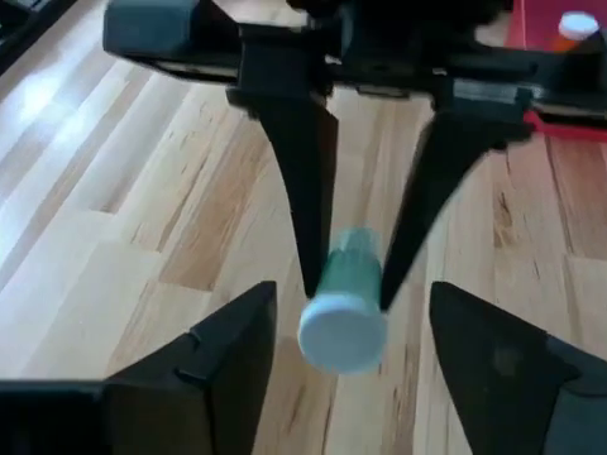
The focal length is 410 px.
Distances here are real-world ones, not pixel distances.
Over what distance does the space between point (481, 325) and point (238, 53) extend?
0.381 feet

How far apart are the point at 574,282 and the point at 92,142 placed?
38.2 centimetres

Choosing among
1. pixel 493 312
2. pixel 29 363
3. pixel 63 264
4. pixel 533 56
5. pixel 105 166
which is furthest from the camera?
pixel 105 166

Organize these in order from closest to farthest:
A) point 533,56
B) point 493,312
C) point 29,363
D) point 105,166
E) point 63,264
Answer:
point 493,312 < point 533,56 < point 29,363 < point 63,264 < point 105,166

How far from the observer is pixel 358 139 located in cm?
33.8

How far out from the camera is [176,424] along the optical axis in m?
0.047

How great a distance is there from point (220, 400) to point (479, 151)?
11.0cm

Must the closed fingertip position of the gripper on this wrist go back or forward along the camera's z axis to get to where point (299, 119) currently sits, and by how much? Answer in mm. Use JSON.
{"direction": "forward", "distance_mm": 28}

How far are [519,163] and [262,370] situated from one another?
0.301m

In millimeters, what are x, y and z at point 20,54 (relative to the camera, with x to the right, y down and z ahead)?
(-286, -175, 427)

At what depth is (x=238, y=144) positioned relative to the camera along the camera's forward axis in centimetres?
34.2

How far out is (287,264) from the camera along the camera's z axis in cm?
27.7

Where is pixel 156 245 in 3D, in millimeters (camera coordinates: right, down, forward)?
(-102, 13, 290)

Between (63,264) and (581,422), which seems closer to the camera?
(581,422)

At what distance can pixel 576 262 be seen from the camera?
0.265 meters

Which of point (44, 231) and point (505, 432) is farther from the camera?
point (44, 231)

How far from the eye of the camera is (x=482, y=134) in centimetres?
12.7

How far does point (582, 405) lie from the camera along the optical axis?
2.08 inches

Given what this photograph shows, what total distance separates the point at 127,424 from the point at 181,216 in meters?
0.277

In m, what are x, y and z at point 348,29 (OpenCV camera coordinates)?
(0.014, -0.063, 0.130)

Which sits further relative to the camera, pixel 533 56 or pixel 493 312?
pixel 533 56

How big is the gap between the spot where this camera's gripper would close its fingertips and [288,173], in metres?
0.057

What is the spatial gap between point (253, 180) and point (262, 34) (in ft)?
0.619

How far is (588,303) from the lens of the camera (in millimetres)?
249

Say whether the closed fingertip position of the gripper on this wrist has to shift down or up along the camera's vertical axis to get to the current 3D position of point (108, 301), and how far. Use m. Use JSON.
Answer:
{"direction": "down", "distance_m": 0.028}

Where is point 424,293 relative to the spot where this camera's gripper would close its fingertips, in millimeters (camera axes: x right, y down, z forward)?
(62, 23, 151)

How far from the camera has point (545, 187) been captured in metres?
0.301
